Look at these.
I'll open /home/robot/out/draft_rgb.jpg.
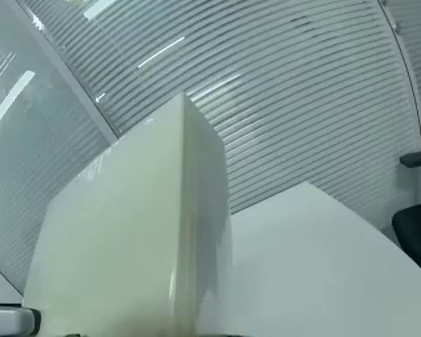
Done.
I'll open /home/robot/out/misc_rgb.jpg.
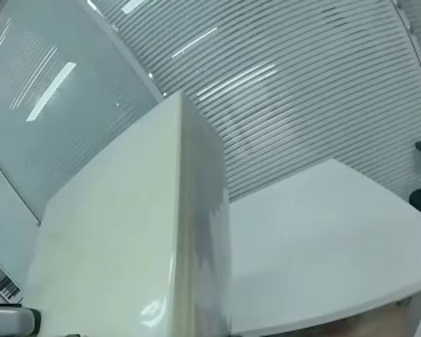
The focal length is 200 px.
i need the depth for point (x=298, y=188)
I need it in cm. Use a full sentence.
Point (x=298, y=188) lies at roughly 66.7 centimeters from the camera.
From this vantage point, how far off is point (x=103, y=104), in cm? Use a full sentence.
In camera coordinates, point (x=103, y=104) has a depth of 79.4 centimeters.
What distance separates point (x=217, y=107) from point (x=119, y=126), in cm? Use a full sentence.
distance from point (x=217, y=107) to point (x=119, y=126) is roughly 40.4 centimeters
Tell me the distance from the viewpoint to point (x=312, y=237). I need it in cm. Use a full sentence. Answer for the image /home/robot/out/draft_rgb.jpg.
In camera coordinates, point (x=312, y=237) has a depth of 39.6 centimeters.
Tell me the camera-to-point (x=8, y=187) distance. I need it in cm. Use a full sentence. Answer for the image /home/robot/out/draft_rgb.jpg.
Seen from the camera, point (x=8, y=187) lies at a depth of 56.7 centimeters.
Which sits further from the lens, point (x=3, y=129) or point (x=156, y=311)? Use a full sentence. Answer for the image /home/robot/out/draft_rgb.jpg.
Comparing point (x=3, y=129) and point (x=156, y=311), the more distant object is point (x=3, y=129).
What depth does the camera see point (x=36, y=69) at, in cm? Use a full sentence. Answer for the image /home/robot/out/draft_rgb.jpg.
The estimated depth of point (x=36, y=69) from the camera is 52.0 centimeters.
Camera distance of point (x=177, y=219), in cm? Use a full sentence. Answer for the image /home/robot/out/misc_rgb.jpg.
Point (x=177, y=219) appears at a camera distance of 8.7 centimeters.
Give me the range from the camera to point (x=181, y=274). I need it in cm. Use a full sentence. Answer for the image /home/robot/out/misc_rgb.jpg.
The distance between the lens and point (x=181, y=274) is 7.3 centimeters.
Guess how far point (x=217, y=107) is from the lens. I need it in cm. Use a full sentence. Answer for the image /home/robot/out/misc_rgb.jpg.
Along the camera's viewing axis, point (x=217, y=107) is 80.9 centimeters out.
